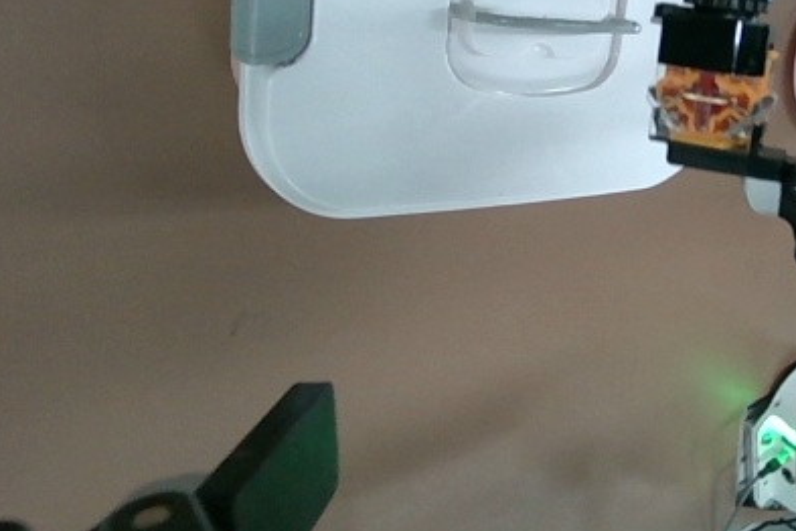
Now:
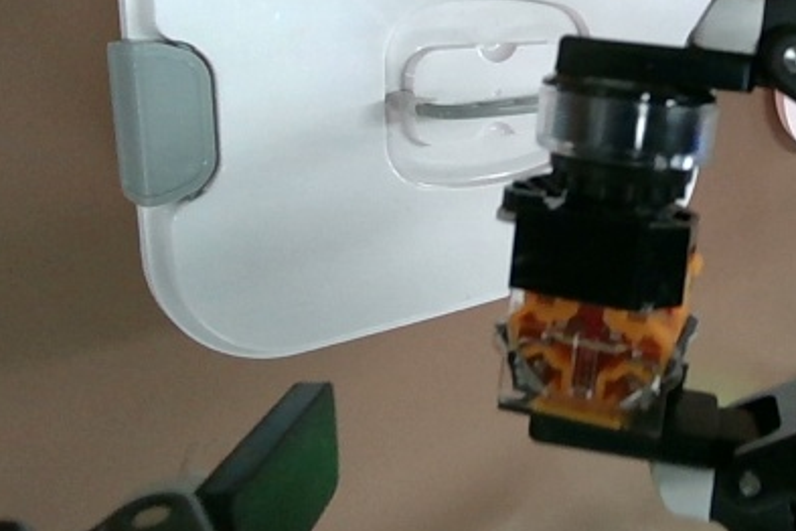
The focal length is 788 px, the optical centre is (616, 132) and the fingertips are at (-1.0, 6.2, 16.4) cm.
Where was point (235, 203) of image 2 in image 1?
[320, 75]
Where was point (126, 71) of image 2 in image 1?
out of view
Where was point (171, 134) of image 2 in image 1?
[277, 7]
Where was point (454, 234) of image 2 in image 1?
[495, 135]
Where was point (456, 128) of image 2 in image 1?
[506, 43]
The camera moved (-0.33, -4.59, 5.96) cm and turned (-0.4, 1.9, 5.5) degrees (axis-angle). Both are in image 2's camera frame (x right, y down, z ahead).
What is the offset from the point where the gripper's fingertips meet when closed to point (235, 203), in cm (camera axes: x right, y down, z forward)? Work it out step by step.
Same point in image 1: (320, 75)
Lens distortion: small
Without the rotation = (320, 75) rotated by (0.4, -1.9, -5.5) degrees = (285, 99)
Parallax in y = 99 - 203 = -104 px
Pixels from centre = 99 - 132 = -33 px
Depth = (focal length * move down - pixels from centre * move ahead) / parallax = (788 * (-4.59) - (-33) * 5.96) / (-104) = (-3616.92 - (-196.68)) / (-104) = -3420.24 / (-104) = 32.9 cm
Right of the camera = (x - centre x) * depth / focal length = (235 - 616) * 32.9 / 788 = -15.9 cm
Down from the camera = (y - centre y) * depth / focal length = (203 - 132) * 32.9 / 788 = 3.0 cm
From the fingertips = (right, down, depth) - fingertips = (-15.9, 3.0, 32.9) - (-1.0, 6.2, 16.4) = (-14.9, -3.2, 16.5) cm
Would the fingertips close on that exact spot? no
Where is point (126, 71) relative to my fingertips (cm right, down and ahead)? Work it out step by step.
Same point in image 1: out of view, so can't triangulate
Depth ~ 29.6 cm
Right of the camera ~ -18.6 cm
Down from the camera ~ -2.3 cm
From the fingertips = (right, down, depth) - fingertips = (-18.6, -2.3, 29.6) - (-1.0, 6.2, 16.4) = (-17.6, -8.5, 13.2) cm
Would the fingertips close on that exact spot? no
